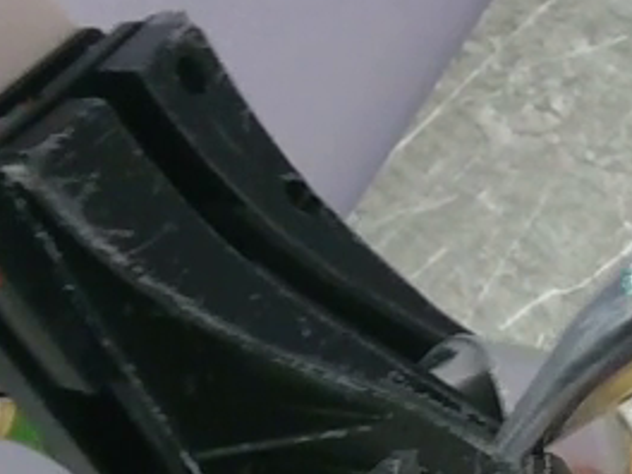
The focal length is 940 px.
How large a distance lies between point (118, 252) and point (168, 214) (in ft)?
0.043

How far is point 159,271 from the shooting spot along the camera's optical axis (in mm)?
182

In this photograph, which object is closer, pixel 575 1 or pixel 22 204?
pixel 22 204

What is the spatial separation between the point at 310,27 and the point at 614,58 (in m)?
0.243

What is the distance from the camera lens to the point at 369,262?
0.680 ft

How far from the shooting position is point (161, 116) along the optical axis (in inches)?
7.66

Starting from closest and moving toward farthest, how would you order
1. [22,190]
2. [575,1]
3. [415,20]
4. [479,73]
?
1. [22,190]
2. [575,1]
3. [479,73]
4. [415,20]

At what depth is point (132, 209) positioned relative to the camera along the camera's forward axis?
0.183m

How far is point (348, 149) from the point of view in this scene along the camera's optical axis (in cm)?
78.3

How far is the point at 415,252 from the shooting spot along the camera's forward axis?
0.675m

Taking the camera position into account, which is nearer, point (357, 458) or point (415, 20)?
point (357, 458)

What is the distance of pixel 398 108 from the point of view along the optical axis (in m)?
0.777

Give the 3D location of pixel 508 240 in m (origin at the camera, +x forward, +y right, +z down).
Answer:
(0.596, 0.123, 0.002)

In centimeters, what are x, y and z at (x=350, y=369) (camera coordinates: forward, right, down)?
(19.1, 0.7, 2.7)

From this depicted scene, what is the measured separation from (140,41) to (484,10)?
56.0 cm

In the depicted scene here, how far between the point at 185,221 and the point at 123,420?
0.055 metres

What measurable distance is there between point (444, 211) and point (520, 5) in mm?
161

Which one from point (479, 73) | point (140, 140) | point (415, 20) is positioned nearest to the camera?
point (140, 140)

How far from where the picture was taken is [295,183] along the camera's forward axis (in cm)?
21.1

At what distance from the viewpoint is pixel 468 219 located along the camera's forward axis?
0.639 metres

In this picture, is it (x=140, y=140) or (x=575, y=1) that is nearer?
(x=140, y=140)

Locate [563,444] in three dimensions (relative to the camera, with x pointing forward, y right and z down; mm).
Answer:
(165, 45, 37)

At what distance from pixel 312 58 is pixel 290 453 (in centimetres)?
56.3
